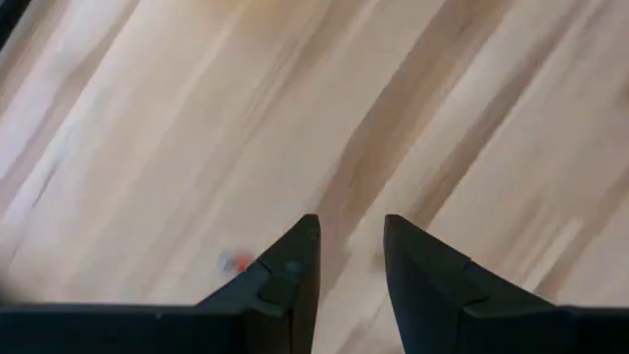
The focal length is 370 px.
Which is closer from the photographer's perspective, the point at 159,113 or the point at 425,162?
the point at 425,162

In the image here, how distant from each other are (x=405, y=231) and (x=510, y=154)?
0.224 m

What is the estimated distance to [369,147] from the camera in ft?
0.955

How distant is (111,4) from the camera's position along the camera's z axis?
12.97 inches

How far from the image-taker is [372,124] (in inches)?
11.45

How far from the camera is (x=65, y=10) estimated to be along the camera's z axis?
0.337 metres

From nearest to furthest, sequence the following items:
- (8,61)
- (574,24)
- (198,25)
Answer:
1. (574,24)
2. (198,25)
3. (8,61)

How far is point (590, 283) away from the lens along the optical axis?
0.866ft

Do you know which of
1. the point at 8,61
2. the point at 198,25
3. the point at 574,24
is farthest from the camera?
the point at 8,61

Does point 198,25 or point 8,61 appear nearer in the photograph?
point 198,25

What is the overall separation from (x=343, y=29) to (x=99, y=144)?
0.234 meters

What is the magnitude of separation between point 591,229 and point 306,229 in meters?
0.268

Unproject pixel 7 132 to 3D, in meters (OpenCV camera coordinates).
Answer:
(-0.283, -0.041, 0.344)

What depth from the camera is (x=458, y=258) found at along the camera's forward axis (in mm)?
76

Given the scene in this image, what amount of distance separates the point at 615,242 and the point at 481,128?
124mm

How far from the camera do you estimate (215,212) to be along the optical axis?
12.24 inches

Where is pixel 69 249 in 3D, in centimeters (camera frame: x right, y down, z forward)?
(-21.7, 6.4, 33.2)

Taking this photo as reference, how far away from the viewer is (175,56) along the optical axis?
1.046 ft

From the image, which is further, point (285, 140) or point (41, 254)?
point (41, 254)

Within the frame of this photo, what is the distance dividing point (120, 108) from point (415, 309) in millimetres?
325

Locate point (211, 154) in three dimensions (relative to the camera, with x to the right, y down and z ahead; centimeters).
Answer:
(-8.6, -1.9, 31.2)

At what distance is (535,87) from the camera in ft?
0.890

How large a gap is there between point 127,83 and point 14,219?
0.540 feet
